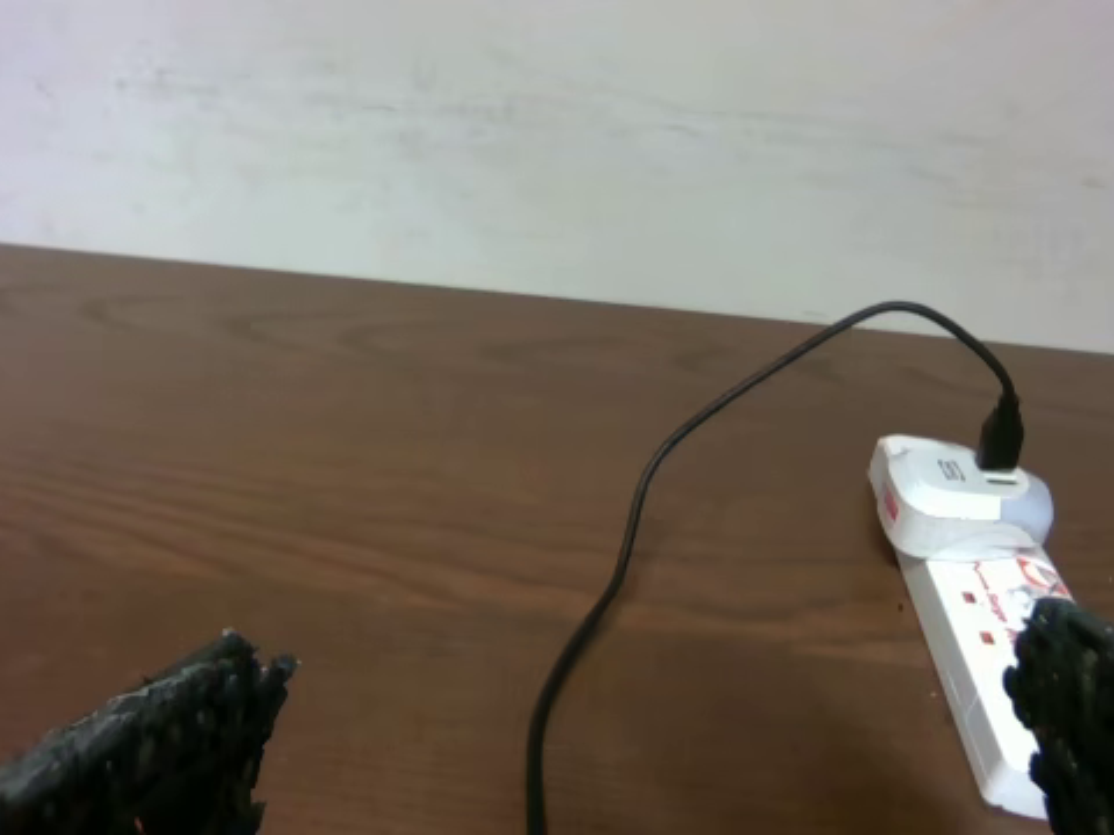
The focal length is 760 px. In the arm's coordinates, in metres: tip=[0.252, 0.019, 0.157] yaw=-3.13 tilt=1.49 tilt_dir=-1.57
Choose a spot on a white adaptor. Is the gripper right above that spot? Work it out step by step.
White adaptor: at (964, 518)
Where the gripper would land: below the picture
Gap right in the picture ≈ 0.156 m
Gap up in the picture ≈ 0.194 m
Picture right, in the arm's axes = (cos(yaw), sin(yaw)) = (cos(-3.13), sin(-3.13)) = (-1.000, -0.012)
Picture up, in the arm's axes = (-sin(yaw), cos(yaw)) = (0.012, -1.000)
Move = gap right · picture right + gap up · picture up = 0.156 · (-1.000, -0.012) + 0.194 · (0.012, -1.000) = (-0.154, -0.196) m
Target = tip + move = (0.252, 0.019) + (-0.154, -0.196) = (0.098, -0.177) m
Length of the move = √((-0.154)² + (-0.196)²) = 0.249 m
Lined up (within 0.02 m)? 0.249 ≥ 0.02, so no
